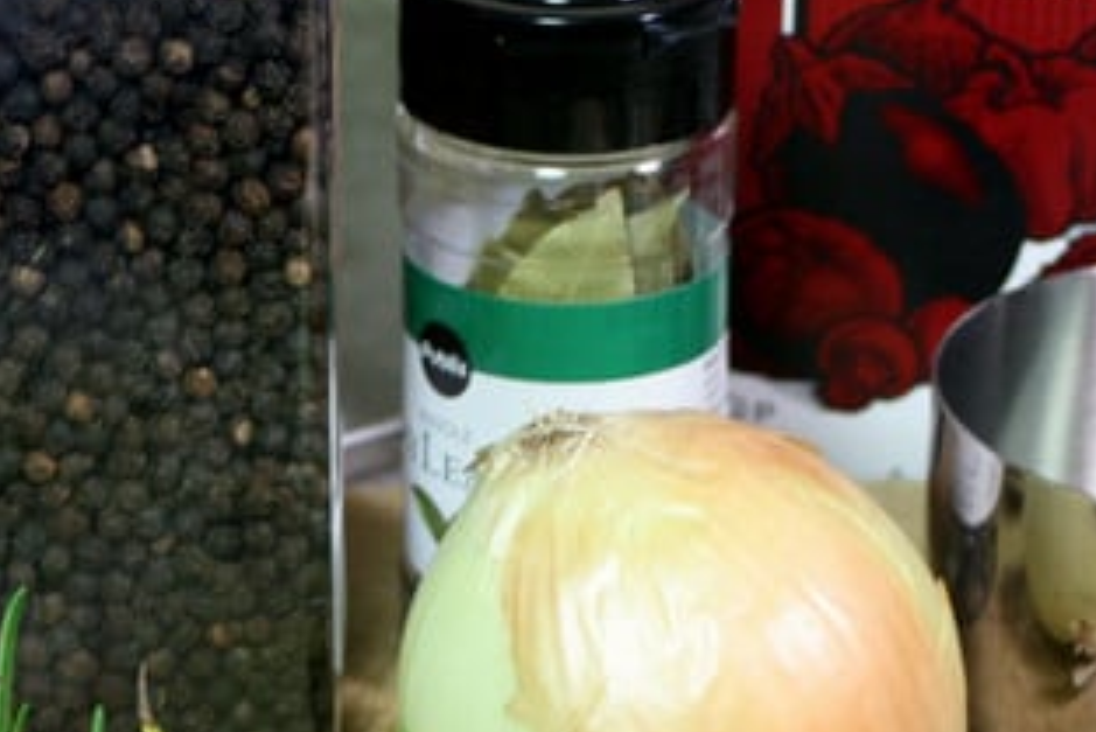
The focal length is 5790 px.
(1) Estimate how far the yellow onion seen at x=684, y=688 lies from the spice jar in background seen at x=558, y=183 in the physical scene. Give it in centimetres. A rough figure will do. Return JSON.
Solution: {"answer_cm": 9}
